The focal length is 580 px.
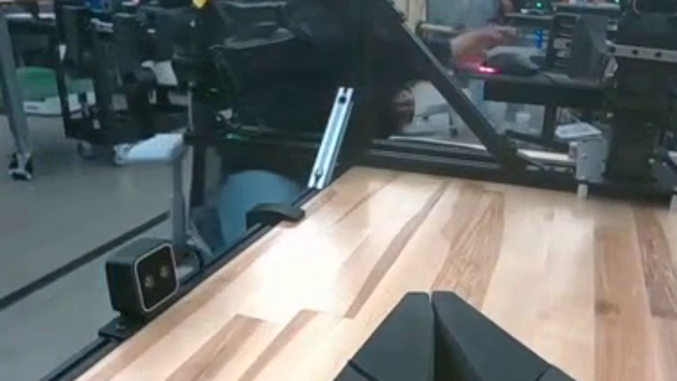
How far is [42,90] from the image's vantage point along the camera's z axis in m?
2.990

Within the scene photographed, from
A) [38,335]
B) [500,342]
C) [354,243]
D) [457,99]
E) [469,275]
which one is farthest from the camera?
[38,335]

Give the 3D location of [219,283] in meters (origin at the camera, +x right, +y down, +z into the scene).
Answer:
(-0.099, 0.079, 0.499)

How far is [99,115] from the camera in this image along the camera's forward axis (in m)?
2.931

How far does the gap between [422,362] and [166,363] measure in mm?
356

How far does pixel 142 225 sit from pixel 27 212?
50.4cm

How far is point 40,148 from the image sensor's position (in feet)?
10.778

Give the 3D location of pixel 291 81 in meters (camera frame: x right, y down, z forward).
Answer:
(-0.066, -0.157, 0.862)

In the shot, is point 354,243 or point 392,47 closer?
point 354,243

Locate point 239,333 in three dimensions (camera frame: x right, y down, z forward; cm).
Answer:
(-7.2, 10.5, 42.9)

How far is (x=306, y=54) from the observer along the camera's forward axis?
2.735 ft

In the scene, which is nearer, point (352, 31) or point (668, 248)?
point (668, 248)

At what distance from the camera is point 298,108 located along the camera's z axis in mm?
871

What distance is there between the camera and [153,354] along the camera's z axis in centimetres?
40.3

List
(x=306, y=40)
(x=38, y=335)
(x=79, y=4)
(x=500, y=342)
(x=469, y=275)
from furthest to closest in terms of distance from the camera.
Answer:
1. (x=79, y=4)
2. (x=38, y=335)
3. (x=306, y=40)
4. (x=469, y=275)
5. (x=500, y=342)

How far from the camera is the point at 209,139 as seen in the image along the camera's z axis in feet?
2.944

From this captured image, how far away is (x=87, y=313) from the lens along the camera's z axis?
5.638ft

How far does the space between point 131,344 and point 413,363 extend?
385 millimetres

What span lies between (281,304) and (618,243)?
1.148 feet

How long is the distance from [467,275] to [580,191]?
0.272 meters

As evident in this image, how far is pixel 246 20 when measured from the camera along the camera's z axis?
0.805 meters

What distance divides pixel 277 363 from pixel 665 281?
1.158ft
